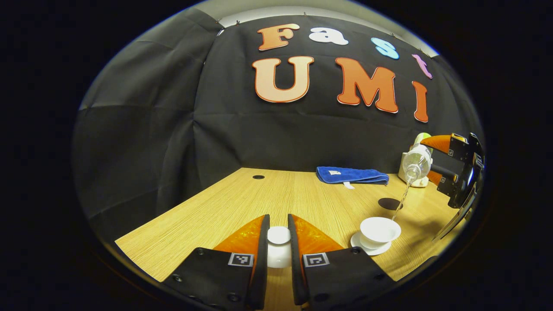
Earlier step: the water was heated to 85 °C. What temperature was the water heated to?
85 °C
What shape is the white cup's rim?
The rim of the white cup is round.
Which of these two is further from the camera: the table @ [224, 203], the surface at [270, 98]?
I think the surface at [270, 98].
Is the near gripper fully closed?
No, its fingers are apart with a small white object between them.
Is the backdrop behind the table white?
No, it's black.
